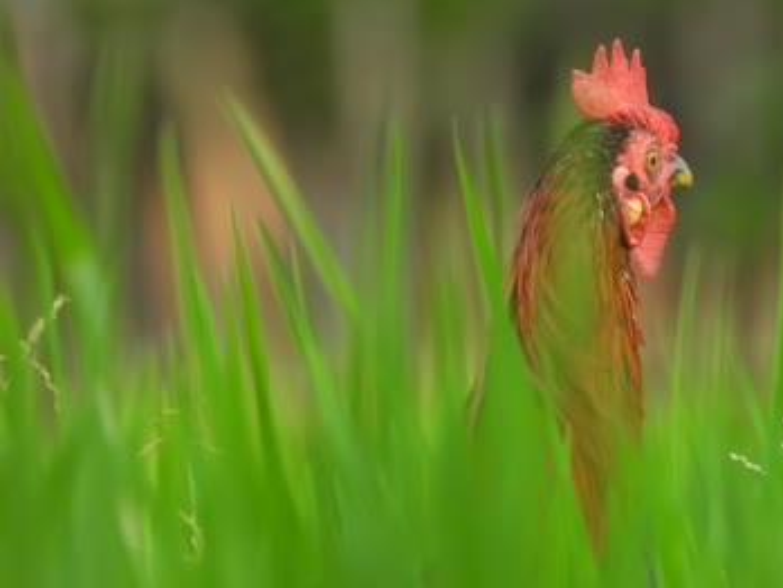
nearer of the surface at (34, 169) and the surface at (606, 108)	surface at (34, 169)
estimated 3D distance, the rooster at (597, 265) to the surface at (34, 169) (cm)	39
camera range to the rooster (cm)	212
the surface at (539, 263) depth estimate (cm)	206
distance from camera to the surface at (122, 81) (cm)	197
